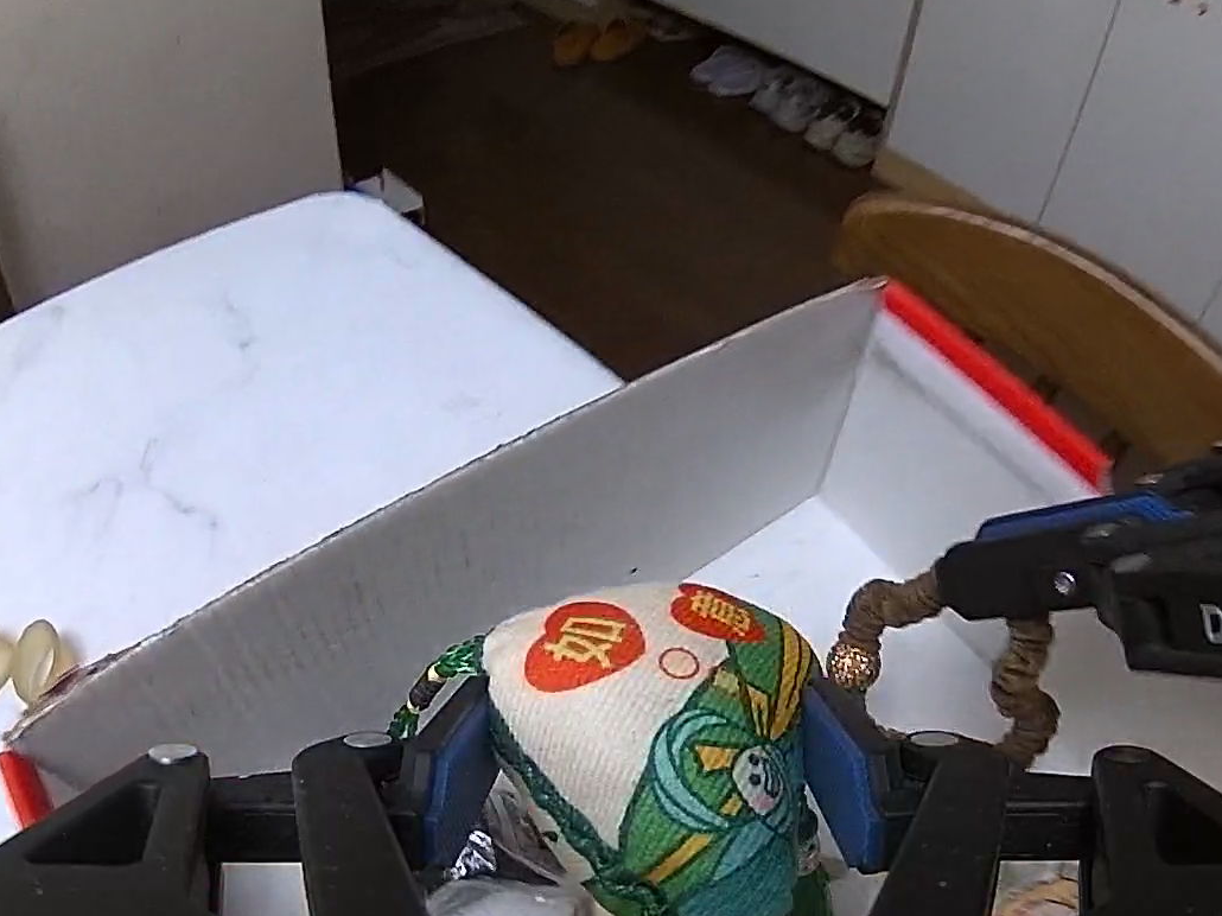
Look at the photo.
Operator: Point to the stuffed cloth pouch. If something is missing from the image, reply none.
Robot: (661, 714)
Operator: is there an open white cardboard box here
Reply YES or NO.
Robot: YES
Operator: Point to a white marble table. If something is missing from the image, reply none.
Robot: (68, 430)
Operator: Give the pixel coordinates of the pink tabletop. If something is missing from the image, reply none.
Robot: none
